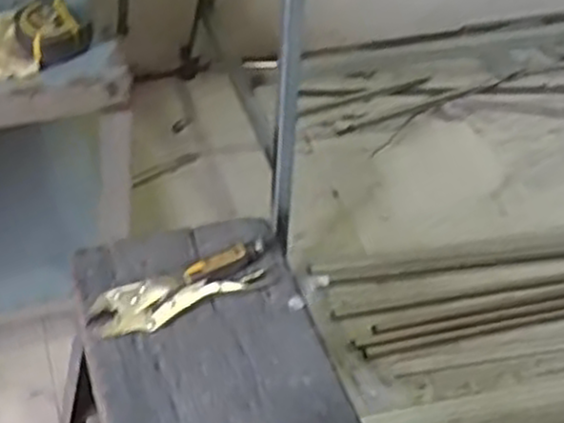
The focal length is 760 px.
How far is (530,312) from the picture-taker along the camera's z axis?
4.557ft

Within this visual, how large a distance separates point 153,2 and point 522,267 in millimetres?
880

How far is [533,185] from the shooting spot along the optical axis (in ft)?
5.335

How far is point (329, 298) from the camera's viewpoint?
53.68 inches

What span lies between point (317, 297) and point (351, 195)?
261mm

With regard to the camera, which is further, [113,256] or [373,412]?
[373,412]

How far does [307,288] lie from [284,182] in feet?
0.741

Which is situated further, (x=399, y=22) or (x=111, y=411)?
(x=399, y=22)

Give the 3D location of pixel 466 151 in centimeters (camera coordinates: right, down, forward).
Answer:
(36.0, -11.8, 166.0)

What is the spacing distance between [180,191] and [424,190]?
47.3 cm

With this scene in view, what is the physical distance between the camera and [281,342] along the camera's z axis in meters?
0.815

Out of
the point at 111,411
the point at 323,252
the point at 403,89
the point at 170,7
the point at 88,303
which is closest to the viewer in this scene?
the point at 111,411

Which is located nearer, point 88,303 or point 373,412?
point 88,303

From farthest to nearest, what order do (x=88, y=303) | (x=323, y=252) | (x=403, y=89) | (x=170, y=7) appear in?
(x=403, y=89) > (x=170, y=7) > (x=323, y=252) > (x=88, y=303)

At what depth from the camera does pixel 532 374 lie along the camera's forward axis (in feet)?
4.399

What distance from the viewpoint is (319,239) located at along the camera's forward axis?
56.46 inches

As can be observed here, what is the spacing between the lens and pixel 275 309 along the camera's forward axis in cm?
84.4

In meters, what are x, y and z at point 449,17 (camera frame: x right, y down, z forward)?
(0.366, -0.439, 1.898)

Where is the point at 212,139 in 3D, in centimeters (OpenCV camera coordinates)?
(-14.8, -15.1, 161.7)

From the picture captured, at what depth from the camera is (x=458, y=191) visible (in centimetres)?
157.9

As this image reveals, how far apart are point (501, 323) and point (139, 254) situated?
0.736 m

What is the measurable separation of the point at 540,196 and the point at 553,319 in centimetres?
31.1

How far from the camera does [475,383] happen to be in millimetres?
1308
